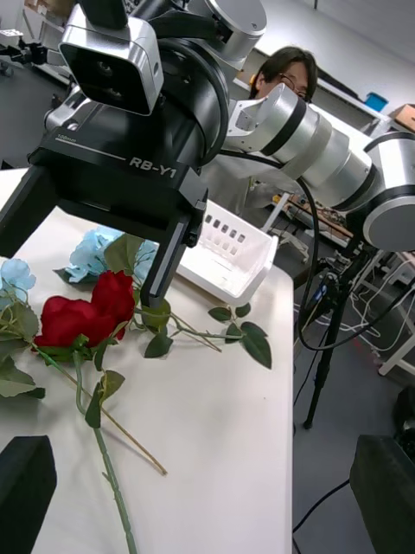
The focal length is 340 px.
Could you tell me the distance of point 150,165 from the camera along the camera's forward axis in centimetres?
20.3

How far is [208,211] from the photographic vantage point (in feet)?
2.924

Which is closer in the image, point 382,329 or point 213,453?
point 213,453

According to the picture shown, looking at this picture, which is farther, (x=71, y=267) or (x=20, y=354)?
(x=71, y=267)

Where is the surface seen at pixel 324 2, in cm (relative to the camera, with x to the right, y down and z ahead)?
(164.8, -381.0, 464.3)

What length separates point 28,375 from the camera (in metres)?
0.367

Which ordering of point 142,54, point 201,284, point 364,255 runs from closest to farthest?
1. point 142,54
2. point 201,284
3. point 364,255

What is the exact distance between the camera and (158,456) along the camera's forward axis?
361mm

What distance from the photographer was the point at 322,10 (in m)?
4.707

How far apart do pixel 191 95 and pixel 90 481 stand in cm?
33.5

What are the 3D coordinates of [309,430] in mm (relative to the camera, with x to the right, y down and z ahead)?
(545, 802, 1759)

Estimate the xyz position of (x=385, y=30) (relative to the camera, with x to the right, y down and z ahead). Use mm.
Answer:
(2453, -3370, 4584)

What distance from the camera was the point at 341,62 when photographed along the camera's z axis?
4.910 m

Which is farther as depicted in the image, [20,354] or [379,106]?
[379,106]

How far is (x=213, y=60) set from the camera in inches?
10.09

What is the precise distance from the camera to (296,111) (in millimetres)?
310

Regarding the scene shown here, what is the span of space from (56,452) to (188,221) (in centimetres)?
25.9

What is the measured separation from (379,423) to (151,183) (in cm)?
238.7

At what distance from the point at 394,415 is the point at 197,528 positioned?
239.9 centimetres

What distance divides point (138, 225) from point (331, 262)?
1154mm

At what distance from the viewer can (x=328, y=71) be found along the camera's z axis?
4.990m

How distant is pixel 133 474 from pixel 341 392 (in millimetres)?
2145

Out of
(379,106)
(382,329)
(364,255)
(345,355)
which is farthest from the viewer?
(379,106)
